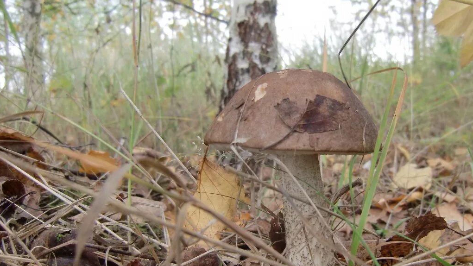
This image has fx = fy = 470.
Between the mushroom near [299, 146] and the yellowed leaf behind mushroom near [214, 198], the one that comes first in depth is the mushroom.
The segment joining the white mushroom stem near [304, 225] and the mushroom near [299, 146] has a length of 48 mm.
